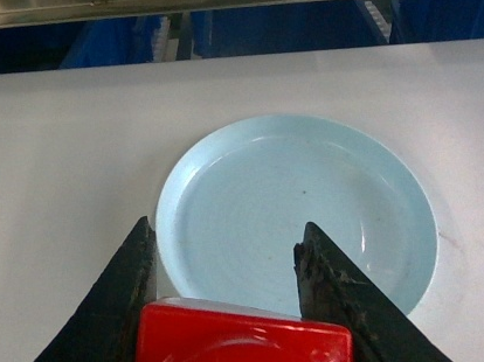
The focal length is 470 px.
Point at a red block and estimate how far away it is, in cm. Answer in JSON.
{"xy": [242, 354], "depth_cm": 6.4}
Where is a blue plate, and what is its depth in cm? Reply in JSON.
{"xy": [298, 213], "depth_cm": 33.5}
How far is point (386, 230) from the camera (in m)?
0.316
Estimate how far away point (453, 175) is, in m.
0.345
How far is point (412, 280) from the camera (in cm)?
28.6
